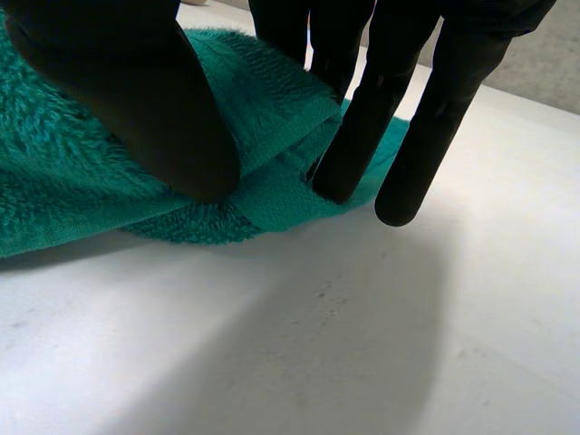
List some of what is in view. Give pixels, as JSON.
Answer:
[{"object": "green towel", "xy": [63, 180]}]

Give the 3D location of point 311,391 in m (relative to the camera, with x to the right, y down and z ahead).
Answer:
(0.007, 0.049, 0.097)

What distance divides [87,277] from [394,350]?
10.2cm

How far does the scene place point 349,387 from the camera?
100 mm

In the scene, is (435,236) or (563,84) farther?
(563,84)

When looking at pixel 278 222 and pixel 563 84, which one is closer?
pixel 278 222

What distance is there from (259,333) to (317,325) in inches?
0.76

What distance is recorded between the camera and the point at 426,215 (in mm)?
183

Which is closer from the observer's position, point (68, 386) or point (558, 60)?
point (68, 386)

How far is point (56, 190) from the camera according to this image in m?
0.11

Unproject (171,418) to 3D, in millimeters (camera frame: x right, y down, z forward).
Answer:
(-28, 50, 86)

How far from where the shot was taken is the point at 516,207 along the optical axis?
0.686ft

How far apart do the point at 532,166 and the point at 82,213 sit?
0.987 feet

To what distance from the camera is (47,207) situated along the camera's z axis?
11.2 centimetres

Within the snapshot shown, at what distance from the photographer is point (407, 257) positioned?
0.500 feet

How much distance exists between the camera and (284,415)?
9.1cm

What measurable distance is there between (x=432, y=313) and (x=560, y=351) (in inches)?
1.80

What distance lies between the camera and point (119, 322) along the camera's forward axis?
4.12 inches
